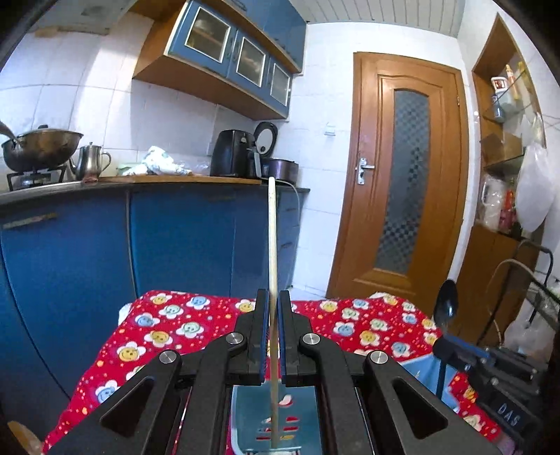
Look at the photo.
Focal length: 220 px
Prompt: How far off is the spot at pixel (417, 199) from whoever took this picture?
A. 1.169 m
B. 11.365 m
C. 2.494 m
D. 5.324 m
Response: A

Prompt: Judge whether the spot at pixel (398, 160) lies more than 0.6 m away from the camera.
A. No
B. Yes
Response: B

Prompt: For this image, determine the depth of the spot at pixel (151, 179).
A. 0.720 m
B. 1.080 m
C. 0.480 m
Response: C

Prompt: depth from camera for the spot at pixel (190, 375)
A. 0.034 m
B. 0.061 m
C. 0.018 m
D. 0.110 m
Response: B

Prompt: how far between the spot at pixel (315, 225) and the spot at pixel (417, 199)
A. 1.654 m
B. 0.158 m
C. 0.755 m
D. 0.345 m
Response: C

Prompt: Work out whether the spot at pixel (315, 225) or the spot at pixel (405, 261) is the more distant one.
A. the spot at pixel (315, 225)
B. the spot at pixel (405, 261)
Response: A

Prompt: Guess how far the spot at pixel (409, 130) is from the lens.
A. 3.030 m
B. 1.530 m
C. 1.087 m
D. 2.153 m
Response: C

